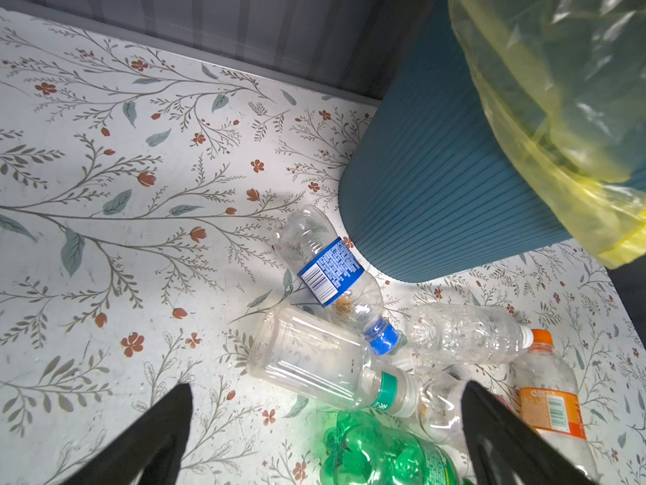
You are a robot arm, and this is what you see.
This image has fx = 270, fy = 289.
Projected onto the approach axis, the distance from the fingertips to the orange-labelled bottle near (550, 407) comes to 0.13 m.
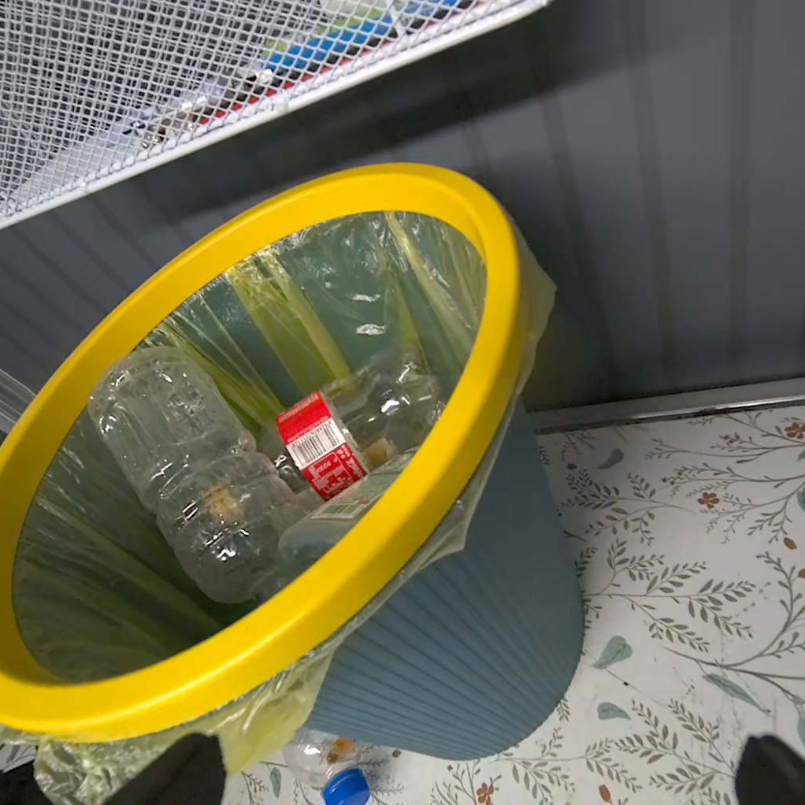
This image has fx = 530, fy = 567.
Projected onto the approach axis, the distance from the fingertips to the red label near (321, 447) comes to 0.22 m.
